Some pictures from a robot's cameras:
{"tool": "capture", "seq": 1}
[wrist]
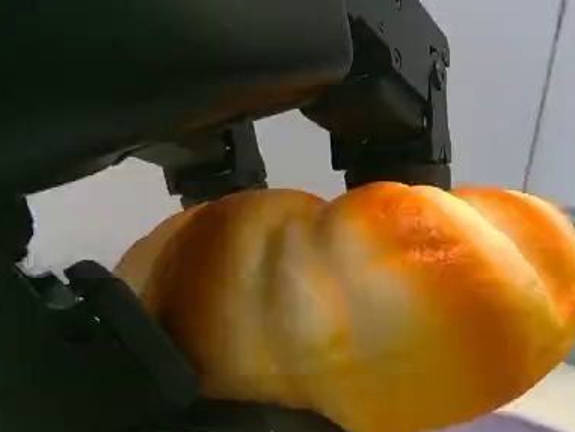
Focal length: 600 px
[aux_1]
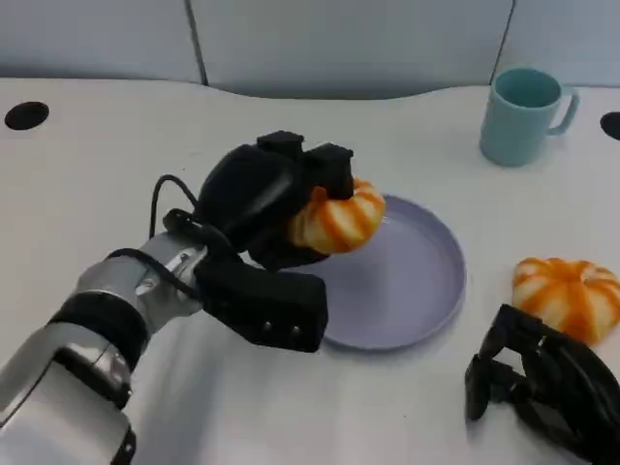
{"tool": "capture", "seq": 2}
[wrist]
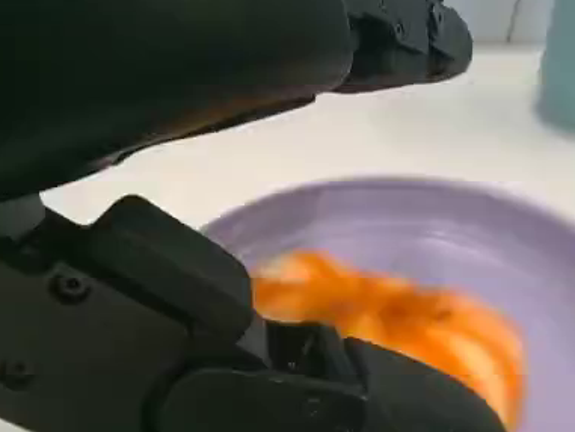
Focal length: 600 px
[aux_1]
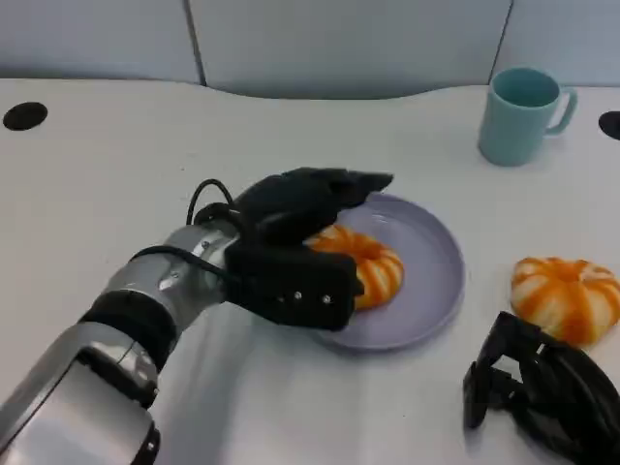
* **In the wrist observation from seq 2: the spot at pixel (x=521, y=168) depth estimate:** 33.8 centimetres.
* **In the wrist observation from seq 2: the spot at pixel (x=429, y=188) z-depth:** 26.8 centimetres.
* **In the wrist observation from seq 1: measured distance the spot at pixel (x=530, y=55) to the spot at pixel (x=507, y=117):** 5.0 centimetres.
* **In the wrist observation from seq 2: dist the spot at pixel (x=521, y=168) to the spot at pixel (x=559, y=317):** 12.8 centimetres.
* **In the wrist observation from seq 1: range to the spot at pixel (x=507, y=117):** 45.8 centimetres.
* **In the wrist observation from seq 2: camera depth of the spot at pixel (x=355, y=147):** 35.6 centimetres.
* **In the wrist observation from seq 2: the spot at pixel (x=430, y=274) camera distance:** 25.3 centimetres.
